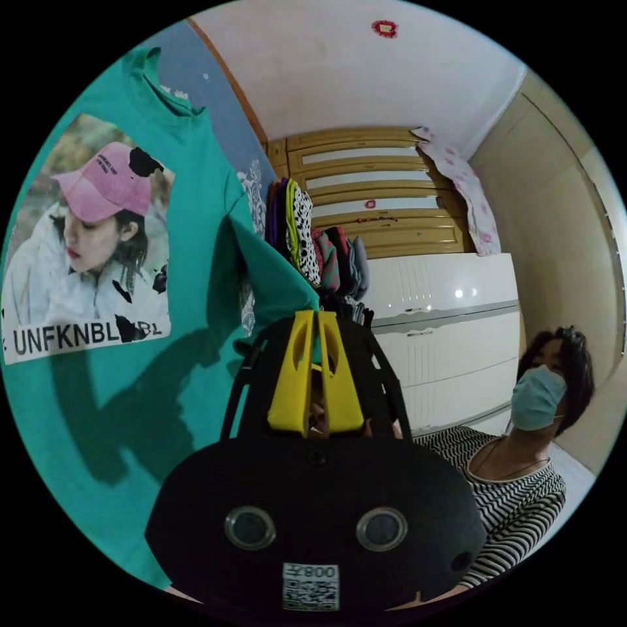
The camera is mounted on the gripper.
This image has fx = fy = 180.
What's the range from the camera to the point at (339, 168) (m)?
1.89
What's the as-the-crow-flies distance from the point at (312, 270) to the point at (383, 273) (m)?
1.10
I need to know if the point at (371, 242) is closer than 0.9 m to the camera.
nope
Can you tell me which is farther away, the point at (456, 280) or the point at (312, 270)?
point at (456, 280)
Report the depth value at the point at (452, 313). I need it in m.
1.62
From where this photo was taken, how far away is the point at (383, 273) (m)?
1.75
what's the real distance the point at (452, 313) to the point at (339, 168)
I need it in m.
2.21
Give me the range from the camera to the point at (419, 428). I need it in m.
1.73
